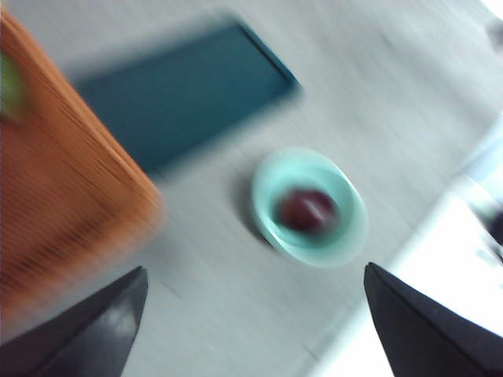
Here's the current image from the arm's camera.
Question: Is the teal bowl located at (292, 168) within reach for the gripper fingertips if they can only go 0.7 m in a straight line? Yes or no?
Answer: Yes

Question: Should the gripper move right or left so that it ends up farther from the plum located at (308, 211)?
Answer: Left

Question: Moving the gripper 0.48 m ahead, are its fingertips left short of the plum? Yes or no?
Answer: No

